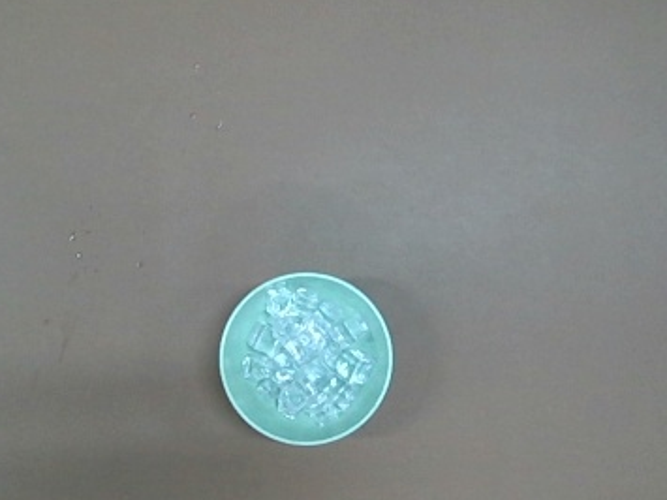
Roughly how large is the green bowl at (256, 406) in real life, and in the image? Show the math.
Actual span ≈ 13.6 cm
Edges: (306, 273), (306, 444)
Span in pixels = 444 - 273 = 171 px
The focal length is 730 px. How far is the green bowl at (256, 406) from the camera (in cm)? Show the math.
Distance from the camera = focal length · actual span / span in pixels = 730 · 13.6 / 171 = 58.1 cm
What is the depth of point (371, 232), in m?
0.621
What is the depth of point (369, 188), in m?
0.621
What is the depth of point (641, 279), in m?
0.625
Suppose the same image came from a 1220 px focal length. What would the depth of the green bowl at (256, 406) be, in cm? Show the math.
Distance from the camera = focal length · actual span / span in pixels = 1220 · 13.6 / 171 = 97.0 cm
